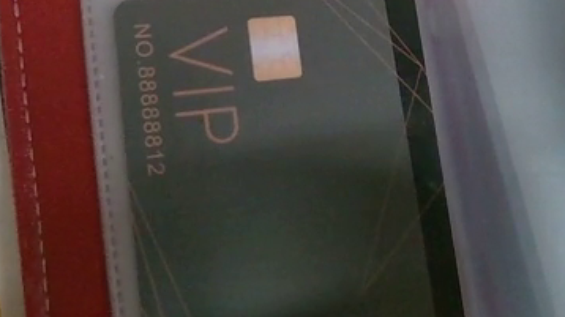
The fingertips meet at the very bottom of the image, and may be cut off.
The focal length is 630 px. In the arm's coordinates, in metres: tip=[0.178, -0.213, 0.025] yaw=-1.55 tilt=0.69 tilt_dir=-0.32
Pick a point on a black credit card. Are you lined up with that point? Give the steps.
Black credit card: pixel (300, 283)
Where the gripper would land if lowered straight down: (290, 293)
Gap right in the picture ≈ 0.002 m
Gap up in the picture ≈ 0.001 m
Picture right, in the arm's axes = (cos(yaw), sin(yaw)) = (cos(-1.55), sin(-1.55)) = (0.021, -1.000)
Picture up, in the arm's axes = (-sin(yaw), cos(yaw)) = (1.000, 0.021)
Move = gap right * picture right + gap up * picture up = 0.002 * (0.021, -1.000) + 0.001 * (1.000, 0.021) = (0.001, -0.002) m
New position = tip + move = (0.178, -0.213) + (0.001, -0.002) = (0.179, -0.215) m
Distance to move = sqrt(0.001^2 + (-0.002)^2) = 0.002 m
Lined up (within 0.02 m)? 0.002 < 0.02, so yes
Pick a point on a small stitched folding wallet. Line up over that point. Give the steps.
Small stitched folding wallet: pixel (341, 193)
Where the gripper would land if lowered straight down: (290, 293)
Gap right in the picture ≈ 0.009 m
Gap up in the picture ≈ 0.016 m
Picture right, in the arm's axes = (cos(yaw), sin(yaw)) = (cos(-1.55), sin(-1.55)) = (0.021, -1.000)
Picture up, in the arm's axes = (-sin(yaw), cos(yaw)) = (1.000, 0.021)
Move = gap right * picture right + gap up * picture up = 0.009 * (0.021, -1.000) + 0.016 * (1.000, 0.021) = (0.016, -0.009) m
New position = tip + move = (0.178, -0.213) + (0.016, -0.009) = (0.194, -0.222) m
Distance to move = sqrt(0.016^2 + (-0.009)^2) = 0.018 m
Lined up already (within 0.02 m)? 0.018 < 0.02, so yes
